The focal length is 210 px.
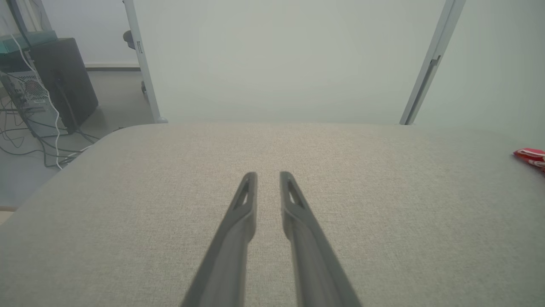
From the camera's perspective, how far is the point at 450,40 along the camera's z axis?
67.8cm

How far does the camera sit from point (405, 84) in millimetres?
761

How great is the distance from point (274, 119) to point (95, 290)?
2.371 feet

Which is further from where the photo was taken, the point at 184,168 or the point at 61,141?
the point at 61,141

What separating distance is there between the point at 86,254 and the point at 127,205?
69 mm

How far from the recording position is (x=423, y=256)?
22.6 centimetres

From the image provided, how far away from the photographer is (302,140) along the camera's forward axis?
420 millimetres

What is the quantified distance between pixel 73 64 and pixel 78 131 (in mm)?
443

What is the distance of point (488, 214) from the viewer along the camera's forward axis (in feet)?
0.896

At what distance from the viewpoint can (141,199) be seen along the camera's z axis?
0.901 feet

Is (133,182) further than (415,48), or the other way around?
(415,48)

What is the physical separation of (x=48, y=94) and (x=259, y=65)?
1.116 m

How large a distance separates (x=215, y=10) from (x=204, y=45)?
0.349 feet

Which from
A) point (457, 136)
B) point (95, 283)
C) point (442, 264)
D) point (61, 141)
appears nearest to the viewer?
point (95, 283)

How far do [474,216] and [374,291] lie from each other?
0.193 meters

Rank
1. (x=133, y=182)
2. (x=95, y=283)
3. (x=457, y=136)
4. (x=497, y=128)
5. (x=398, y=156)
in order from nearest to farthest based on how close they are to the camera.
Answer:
(x=95, y=283)
(x=133, y=182)
(x=398, y=156)
(x=457, y=136)
(x=497, y=128)

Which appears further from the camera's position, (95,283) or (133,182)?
(133,182)

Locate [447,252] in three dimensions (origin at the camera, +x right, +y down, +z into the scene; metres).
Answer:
(0.200, 0.101, 0.230)

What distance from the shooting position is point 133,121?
140.1 cm

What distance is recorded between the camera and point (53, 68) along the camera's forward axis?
3.351 feet

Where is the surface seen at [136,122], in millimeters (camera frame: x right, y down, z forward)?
(-927, -283, 1392)

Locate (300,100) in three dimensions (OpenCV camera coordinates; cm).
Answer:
(10.6, -23.9, 78.3)

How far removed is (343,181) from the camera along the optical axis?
31.2 centimetres
